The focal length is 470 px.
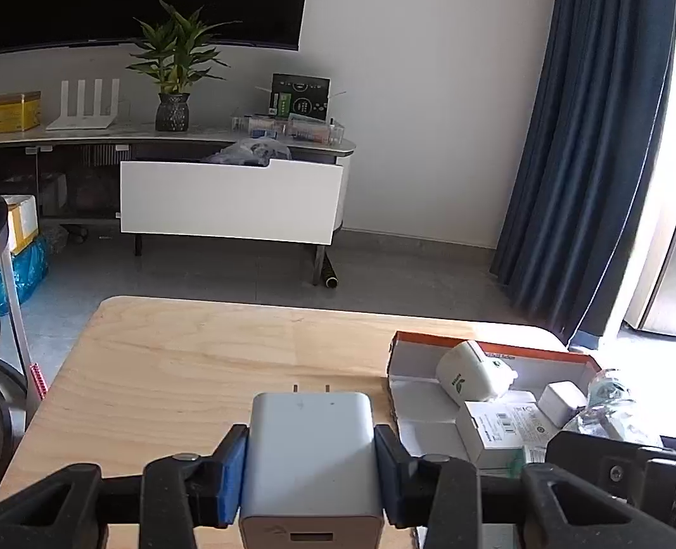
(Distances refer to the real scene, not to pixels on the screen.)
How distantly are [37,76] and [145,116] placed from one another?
0.459m

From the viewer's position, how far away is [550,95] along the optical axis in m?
1.456

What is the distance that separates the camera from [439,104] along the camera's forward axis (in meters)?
1.601

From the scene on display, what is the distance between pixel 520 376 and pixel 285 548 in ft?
1.296

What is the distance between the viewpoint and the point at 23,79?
131.2cm

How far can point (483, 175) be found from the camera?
1.730 metres

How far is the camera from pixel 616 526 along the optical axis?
62 mm

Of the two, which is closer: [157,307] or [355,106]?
[157,307]

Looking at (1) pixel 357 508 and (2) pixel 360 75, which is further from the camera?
(2) pixel 360 75

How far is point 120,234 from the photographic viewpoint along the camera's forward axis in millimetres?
1616

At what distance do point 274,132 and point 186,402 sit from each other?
1.102 metres

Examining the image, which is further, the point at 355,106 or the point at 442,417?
the point at 355,106

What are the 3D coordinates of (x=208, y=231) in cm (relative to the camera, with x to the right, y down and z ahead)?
(-34.9, -12.1, 124.8)

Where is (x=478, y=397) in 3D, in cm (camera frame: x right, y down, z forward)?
(12.2, 10.4, 38.7)

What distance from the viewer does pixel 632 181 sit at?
111.2 centimetres

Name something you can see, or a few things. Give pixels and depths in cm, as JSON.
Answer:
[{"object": "white USB charger", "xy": [312, 460], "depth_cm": 11.9}, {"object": "orange-rimmed box", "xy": [428, 404], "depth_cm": 41.1}, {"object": "wooden table", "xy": [187, 365], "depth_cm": 41.3}]

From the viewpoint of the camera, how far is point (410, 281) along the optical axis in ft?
5.364

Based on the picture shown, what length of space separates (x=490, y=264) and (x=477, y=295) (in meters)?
0.294
